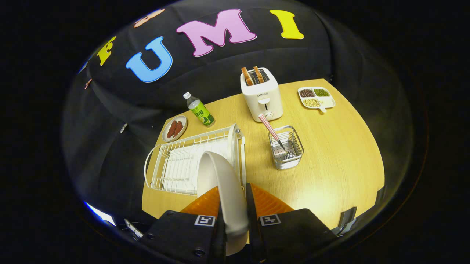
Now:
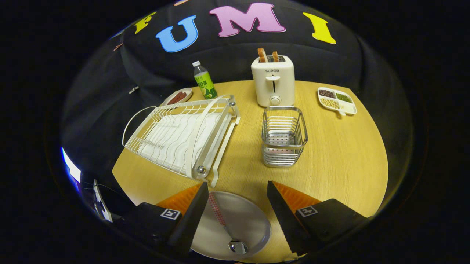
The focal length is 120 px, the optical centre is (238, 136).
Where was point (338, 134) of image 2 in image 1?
[324, 130]
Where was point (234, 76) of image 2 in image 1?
[219, 93]
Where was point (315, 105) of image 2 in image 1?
[300, 107]
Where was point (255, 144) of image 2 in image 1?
[265, 155]
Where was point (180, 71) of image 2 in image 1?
[165, 99]
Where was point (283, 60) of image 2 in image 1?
[267, 78]
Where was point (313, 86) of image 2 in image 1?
[293, 87]
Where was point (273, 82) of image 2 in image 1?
[265, 104]
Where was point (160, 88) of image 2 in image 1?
[149, 119]
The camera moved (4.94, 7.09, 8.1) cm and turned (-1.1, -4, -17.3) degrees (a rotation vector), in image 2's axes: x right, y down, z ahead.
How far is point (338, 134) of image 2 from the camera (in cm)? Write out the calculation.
Same point in image 1: (324, 130)
Lens distortion: too large to triangulate
Estimated depth ≈ 24.1 cm
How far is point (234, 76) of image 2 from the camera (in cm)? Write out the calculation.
Same point in image 1: (219, 93)
Lens distortion: too large to triangulate
Estimated depth ≈ 62.6 cm
